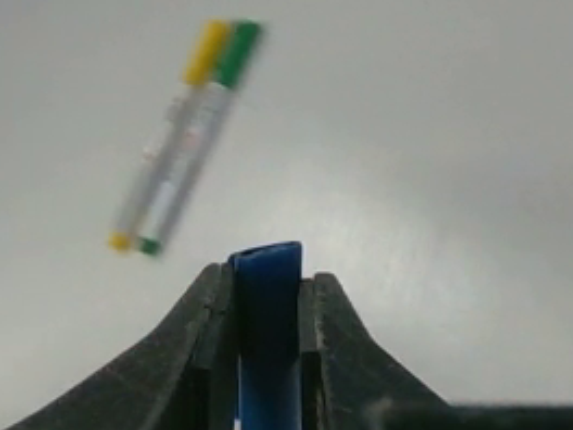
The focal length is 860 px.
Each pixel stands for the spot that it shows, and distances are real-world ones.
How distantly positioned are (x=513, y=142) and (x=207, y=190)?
0.530 ft

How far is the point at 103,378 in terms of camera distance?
3.76 inches

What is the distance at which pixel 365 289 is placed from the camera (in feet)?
1.25

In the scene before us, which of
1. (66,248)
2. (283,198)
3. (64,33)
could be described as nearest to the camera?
(283,198)

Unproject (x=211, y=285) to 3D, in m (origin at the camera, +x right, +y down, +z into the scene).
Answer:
(-0.012, 0.011, 0.134)

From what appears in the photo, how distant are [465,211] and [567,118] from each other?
59 mm

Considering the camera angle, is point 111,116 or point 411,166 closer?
point 411,166

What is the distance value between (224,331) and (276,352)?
0.111 feet

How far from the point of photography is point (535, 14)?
391 mm

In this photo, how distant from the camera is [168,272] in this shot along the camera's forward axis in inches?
17.37

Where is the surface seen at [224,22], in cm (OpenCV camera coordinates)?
(-3.5, -11.0, 48.5)

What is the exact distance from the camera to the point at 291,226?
0.41 meters

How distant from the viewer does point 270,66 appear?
0.46m

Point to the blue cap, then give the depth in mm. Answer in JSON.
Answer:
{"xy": [270, 359], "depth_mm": 148}

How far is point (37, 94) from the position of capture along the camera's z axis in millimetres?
553

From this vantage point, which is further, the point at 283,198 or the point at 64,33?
the point at 64,33

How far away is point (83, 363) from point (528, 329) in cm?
22.9

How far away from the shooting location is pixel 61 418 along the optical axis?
3.31 inches
